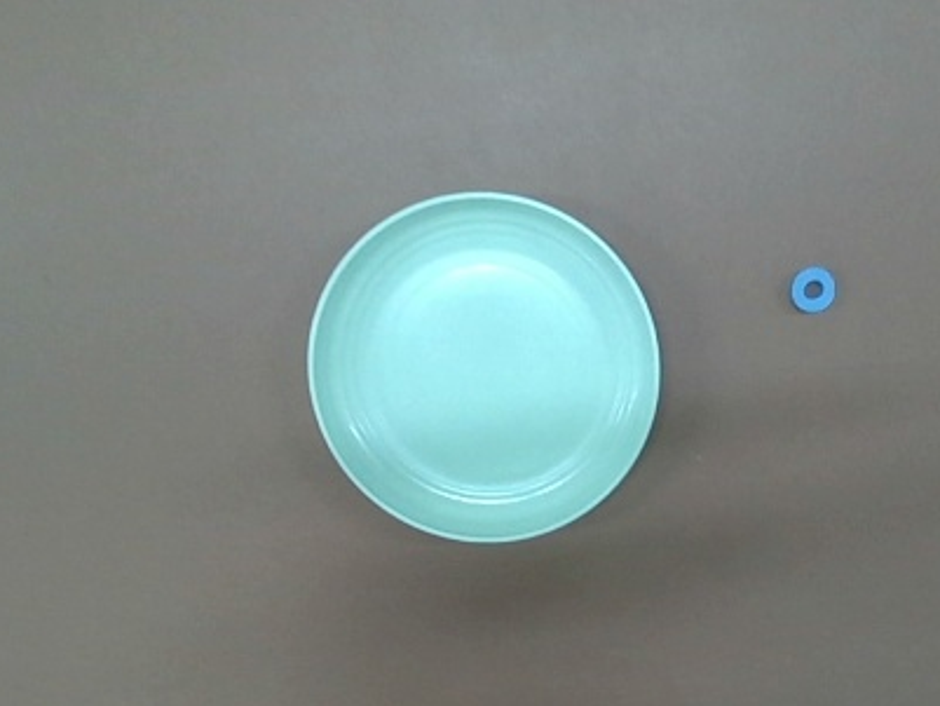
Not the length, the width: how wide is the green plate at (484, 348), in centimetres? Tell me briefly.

The width across the green plate at (484, 348) works out to 19.7 cm.

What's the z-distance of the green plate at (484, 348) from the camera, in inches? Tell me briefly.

The green plate at (484, 348) sits 20.8 in from the camera.

